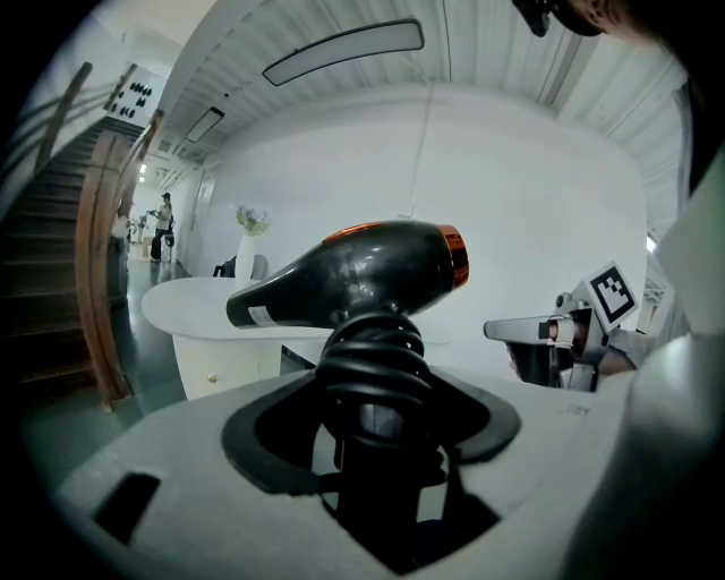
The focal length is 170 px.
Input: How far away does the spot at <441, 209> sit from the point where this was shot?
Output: roughly 90.4 cm
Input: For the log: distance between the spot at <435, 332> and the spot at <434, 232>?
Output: roughly 92.9 cm
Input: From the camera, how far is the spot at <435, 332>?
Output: roughly 92.7 cm
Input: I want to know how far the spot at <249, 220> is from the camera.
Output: roughly 58.0 cm
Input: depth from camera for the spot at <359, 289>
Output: roughly 11.8 cm
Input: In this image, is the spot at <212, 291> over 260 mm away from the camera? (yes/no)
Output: yes
